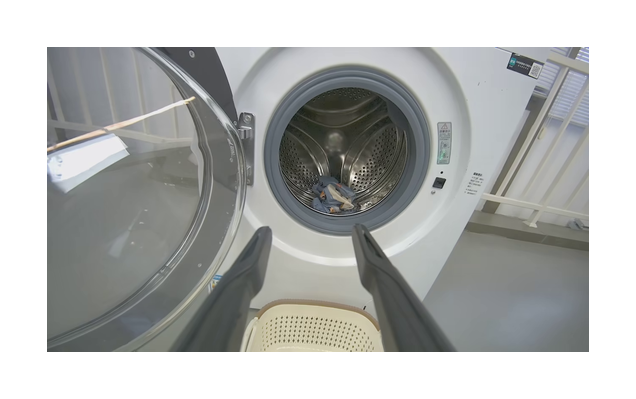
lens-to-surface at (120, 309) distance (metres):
0.223
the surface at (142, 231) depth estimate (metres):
0.240
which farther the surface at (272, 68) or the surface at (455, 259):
surface at (455, 259)
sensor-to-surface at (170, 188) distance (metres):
0.256
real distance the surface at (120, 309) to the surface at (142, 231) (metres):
0.089
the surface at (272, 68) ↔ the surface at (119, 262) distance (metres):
0.350
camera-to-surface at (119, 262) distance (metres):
0.224
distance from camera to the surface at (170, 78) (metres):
0.201
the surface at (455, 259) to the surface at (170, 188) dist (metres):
1.193
